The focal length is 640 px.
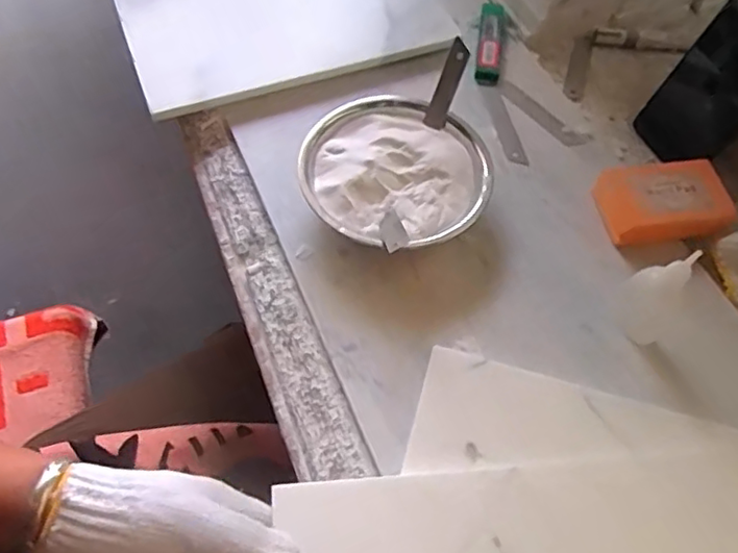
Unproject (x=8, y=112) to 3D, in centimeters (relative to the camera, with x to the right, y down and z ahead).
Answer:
(-94.1, -42.8, 164.9)

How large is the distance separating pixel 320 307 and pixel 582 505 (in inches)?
8.95

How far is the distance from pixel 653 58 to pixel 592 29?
0.069m

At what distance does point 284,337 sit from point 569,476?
223 mm

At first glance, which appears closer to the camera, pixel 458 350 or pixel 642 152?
pixel 458 350

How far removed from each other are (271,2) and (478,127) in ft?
0.850

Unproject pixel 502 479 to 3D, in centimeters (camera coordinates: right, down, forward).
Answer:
(8.5, 13.0, 41.0)

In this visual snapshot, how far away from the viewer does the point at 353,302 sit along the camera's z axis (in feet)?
1.603

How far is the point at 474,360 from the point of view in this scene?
1.519 ft

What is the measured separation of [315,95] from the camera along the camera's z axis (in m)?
0.595

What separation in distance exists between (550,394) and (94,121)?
155.7cm

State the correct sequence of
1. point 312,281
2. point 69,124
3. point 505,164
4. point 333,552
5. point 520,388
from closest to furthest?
point 333,552
point 520,388
point 312,281
point 505,164
point 69,124

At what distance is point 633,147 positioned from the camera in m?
0.596

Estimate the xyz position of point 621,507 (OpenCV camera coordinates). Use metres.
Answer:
(0.160, 0.147, 0.408)

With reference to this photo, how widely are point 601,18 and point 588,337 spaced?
0.374m

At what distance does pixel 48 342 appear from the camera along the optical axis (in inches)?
25.46

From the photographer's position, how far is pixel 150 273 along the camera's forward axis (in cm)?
147.3

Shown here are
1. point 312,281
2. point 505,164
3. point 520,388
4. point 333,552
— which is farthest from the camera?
point 505,164

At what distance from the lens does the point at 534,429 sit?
0.436 metres

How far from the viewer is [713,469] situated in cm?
43.4

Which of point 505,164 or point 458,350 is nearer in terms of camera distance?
point 458,350

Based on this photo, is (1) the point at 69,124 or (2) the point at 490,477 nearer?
(2) the point at 490,477

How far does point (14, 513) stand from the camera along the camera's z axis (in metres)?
0.337
